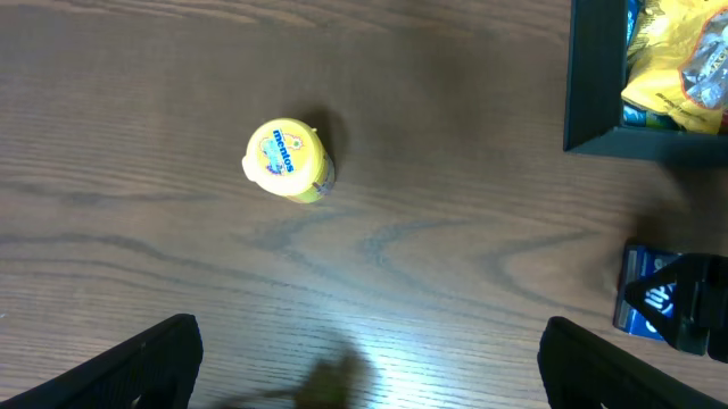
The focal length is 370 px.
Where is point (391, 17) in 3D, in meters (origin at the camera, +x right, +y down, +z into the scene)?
(0.025, -0.187, 0.367)

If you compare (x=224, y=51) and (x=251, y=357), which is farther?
(x=224, y=51)

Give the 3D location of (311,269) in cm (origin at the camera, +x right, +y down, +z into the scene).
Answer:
(-5.2, 6.1, 34.6)

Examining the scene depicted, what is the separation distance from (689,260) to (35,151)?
570 mm

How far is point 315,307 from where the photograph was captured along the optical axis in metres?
0.343

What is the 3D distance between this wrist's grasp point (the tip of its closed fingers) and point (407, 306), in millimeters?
254

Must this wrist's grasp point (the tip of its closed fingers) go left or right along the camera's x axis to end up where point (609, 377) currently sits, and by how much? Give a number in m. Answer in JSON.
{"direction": "right", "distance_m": 0.046}

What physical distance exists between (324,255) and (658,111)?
0.293 m

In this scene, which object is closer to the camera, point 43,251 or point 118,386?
point 118,386

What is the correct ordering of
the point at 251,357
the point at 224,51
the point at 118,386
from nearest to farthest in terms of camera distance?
the point at 118,386
the point at 251,357
the point at 224,51

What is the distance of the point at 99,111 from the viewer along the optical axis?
1.210 ft

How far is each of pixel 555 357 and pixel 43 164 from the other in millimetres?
469

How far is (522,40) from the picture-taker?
14.14 inches

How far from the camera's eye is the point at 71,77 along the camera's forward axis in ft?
1.225

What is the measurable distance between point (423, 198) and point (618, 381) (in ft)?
0.936

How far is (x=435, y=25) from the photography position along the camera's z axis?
1.195ft

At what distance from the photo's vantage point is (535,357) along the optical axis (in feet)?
1.083

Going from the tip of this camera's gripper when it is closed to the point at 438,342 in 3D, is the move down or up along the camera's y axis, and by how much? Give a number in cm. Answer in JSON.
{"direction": "down", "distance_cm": 9.1}

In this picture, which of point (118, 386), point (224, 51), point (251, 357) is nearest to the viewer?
point (118, 386)

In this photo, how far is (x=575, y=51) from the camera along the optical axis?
34.9 cm

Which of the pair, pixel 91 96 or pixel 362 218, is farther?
pixel 91 96

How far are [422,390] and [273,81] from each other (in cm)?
32.5

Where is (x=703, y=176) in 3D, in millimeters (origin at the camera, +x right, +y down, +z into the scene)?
(312, -26, 339)

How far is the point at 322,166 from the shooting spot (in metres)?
0.278

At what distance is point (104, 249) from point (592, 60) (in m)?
0.483

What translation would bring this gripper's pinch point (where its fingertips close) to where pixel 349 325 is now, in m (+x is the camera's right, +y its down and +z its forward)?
(-0.015, 0.077, 0.244)

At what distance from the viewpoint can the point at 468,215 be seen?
1.131 ft
